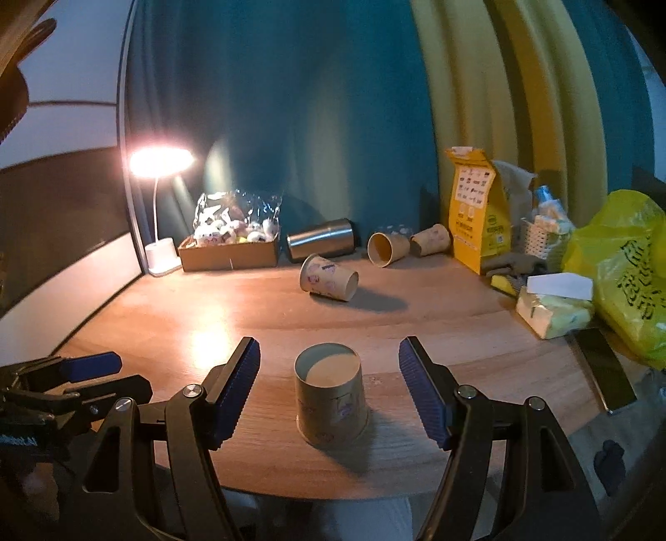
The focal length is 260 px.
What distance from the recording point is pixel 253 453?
7.07 inches

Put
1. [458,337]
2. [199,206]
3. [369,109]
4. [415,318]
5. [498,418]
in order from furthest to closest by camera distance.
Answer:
[199,206] > [369,109] > [415,318] > [458,337] > [498,418]

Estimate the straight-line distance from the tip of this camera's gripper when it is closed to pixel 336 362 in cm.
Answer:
6.7

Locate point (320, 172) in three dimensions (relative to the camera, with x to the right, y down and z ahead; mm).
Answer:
(-26, -243, 591)

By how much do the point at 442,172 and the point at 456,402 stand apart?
63.5 cm

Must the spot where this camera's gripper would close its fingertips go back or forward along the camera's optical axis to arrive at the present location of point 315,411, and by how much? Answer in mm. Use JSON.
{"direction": "forward", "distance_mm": 44}

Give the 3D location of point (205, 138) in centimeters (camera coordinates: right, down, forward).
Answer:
(-30.7, -32.8, 51.1)

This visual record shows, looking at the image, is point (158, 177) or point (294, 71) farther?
point (158, 177)

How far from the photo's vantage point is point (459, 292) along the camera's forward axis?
0.406m

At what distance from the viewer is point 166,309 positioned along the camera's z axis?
405 mm

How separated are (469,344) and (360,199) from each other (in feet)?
1.408

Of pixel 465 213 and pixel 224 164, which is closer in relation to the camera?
pixel 465 213

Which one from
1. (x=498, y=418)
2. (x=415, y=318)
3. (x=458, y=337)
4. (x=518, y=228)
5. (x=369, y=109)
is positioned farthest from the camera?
(x=369, y=109)

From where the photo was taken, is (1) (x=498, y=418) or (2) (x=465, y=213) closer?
(1) (x=498, y=418)

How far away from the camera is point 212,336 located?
0.340 meters

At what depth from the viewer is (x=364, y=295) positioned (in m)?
0.428

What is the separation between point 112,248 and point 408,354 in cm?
65.8

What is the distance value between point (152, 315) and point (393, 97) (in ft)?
2.280

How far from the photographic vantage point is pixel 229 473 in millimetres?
157

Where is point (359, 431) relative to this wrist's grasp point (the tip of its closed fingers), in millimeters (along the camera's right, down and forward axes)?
(24, 102, 64)

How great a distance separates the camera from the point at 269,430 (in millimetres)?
205

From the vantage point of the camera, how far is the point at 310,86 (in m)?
0.480

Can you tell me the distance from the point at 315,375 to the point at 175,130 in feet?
2.147

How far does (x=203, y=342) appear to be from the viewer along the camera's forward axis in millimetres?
325

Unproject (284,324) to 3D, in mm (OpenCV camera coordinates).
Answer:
(-68, 75, 364)

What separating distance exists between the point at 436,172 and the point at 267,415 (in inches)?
25.01

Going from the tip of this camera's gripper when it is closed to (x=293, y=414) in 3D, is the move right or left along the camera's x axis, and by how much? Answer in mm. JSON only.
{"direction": "left", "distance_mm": 38}
